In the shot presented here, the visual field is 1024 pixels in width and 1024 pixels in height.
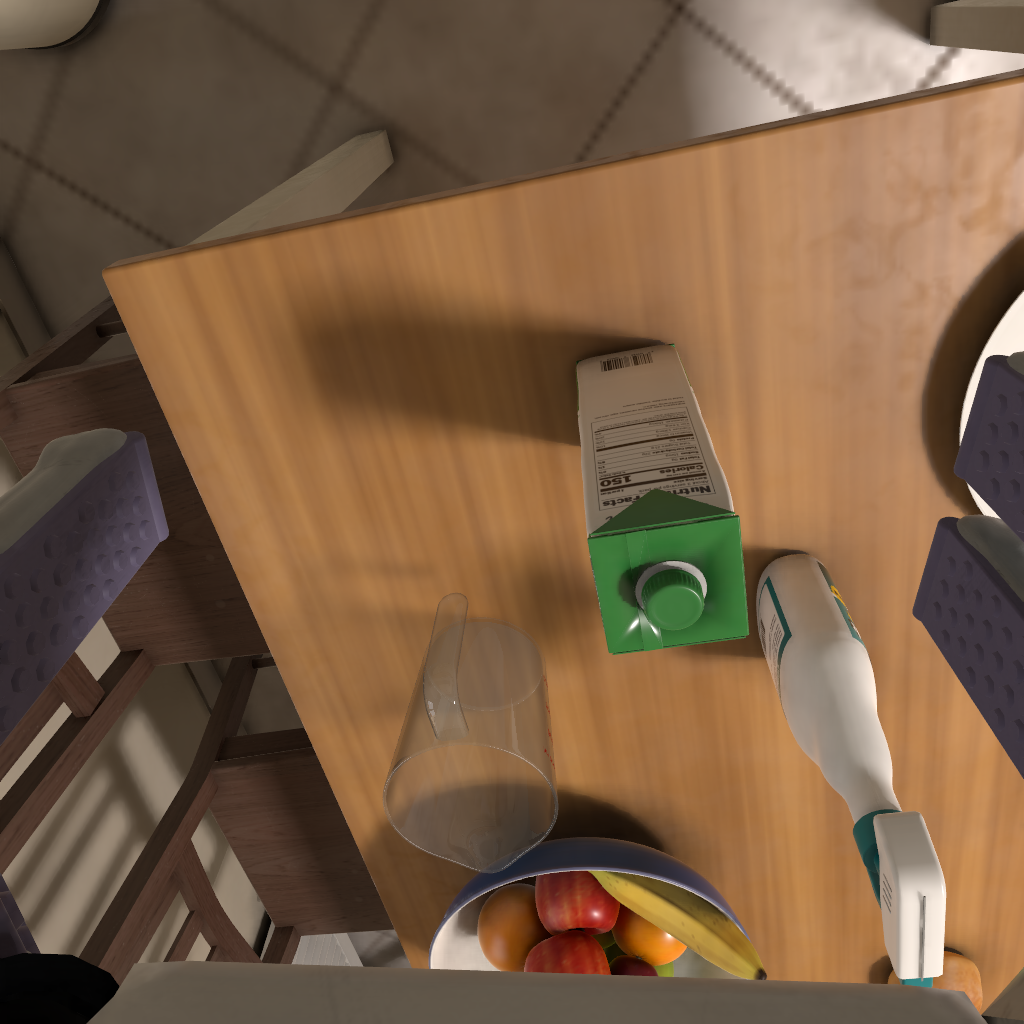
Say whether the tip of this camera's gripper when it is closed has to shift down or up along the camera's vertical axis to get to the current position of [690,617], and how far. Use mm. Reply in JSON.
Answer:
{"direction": "down", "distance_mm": 50}

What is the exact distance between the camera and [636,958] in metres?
0.746

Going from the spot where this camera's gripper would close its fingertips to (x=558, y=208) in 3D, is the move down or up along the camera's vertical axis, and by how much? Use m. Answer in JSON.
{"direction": "up", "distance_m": 0.181}

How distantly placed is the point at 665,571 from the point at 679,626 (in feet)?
0.085

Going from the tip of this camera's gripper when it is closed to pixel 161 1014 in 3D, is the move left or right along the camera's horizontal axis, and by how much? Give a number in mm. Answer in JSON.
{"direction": "left", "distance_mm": 22}

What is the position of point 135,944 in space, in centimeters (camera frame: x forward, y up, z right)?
(107.5, -55.0, -47.9)

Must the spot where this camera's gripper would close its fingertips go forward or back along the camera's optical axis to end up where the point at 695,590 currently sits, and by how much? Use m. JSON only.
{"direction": "forward", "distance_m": 0.236}

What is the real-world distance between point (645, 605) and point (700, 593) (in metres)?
0.024

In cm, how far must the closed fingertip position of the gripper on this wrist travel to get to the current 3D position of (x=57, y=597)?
6.8

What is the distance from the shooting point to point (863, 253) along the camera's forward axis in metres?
0.520

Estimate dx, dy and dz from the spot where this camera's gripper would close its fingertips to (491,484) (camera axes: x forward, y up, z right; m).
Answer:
(0.483, 0.016, -0.020)

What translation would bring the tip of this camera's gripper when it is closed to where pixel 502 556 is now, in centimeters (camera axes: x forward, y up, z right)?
(51.5, -3.8, -1.2)

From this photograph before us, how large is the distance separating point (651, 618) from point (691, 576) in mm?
26

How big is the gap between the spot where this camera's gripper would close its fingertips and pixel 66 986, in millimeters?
90

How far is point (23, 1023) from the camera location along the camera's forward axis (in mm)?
51

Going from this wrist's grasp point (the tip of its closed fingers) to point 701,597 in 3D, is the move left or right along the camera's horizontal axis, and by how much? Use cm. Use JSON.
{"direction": "right", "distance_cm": 7.8}

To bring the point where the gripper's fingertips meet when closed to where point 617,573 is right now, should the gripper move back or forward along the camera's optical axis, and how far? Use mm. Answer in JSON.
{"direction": "forward", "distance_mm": 250}

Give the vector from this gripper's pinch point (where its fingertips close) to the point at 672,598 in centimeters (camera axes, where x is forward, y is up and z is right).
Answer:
(23.8, -4.2, 6.5)

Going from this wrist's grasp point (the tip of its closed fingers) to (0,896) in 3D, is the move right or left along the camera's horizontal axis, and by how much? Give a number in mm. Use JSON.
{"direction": "left", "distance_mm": 42}

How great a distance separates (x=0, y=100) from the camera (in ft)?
3.928
